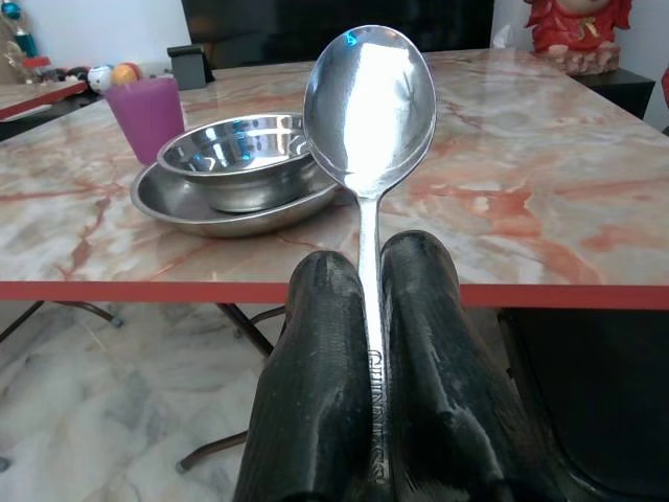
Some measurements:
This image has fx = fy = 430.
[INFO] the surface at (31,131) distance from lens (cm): 70
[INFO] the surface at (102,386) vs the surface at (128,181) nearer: surface at (128,181)
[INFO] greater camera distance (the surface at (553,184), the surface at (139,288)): surface at (553,184)
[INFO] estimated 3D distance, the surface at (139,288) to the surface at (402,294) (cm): 26
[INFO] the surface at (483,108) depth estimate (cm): 54
